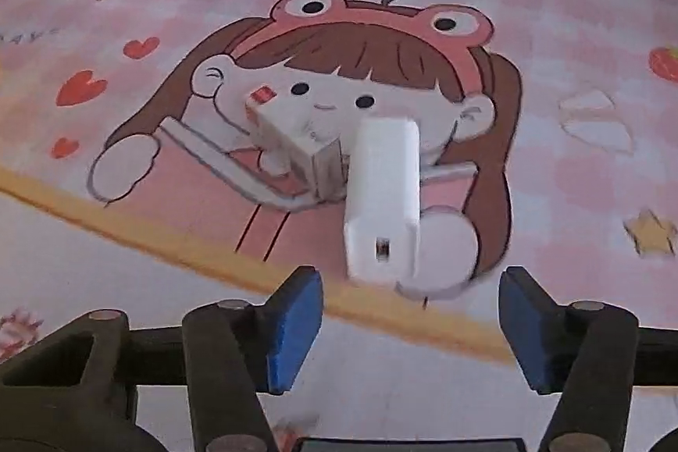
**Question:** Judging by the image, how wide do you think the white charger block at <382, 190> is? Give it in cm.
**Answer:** roughly 2.6 centimetres

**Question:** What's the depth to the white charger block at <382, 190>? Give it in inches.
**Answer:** roughly 8.0 inches

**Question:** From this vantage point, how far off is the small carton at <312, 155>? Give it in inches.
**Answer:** roughly 9.3 inches

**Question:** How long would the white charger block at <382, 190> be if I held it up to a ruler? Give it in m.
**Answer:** roughly 0.065 metres

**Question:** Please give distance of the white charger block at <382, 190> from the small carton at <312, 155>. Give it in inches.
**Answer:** roughly 1.8 inches

